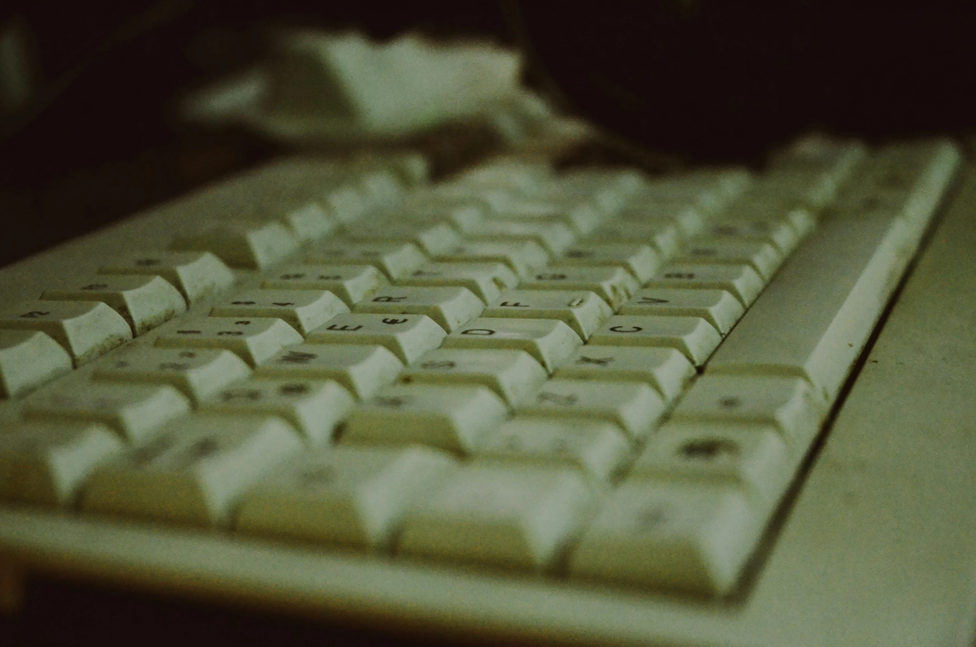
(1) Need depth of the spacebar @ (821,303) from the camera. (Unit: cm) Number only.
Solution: 21.5
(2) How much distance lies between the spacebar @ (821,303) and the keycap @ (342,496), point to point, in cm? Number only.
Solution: 8.7
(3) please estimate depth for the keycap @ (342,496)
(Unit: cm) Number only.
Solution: 16.3
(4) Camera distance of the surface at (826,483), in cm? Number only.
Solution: 17.5
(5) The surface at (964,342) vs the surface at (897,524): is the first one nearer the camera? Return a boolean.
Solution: False
